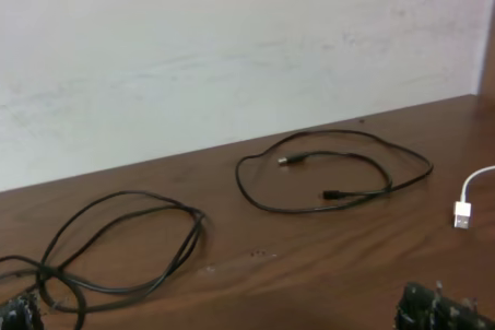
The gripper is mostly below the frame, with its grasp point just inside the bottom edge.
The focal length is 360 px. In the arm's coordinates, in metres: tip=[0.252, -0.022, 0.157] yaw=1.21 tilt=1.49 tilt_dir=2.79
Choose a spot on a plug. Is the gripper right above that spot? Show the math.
Plug: pixel (461, 209)
Spot straight below the gripper: below the image
Gap right in the image: about 0.227 m
Gap up in the image: about 0.235 m
Image right, in the arm's axes = (cos(yaw), sin(yaw)) = (cos(1.21), sin(1.21)) = (0.353, 0.936)
Image up, in the arm's axes = (-sin(yaw), cos(yaw)) = (-0.936, 0.353)
Move = gap right * image right + gap up * image up = 0.227 * (0.353, 0.936) + 0.235 * (-0.936, 0.353) = (-0.140, 0.295) m
Target = tip + move = (0.252, -0.022) + (-0.140, 0.295) = (0.112, 0.273) m
Distance to move = sqrt((-0.140)^2 + 0.295^2) = 0.327 m
Lined up (within 0.02 m)? 0.327 >= 0.02, so no
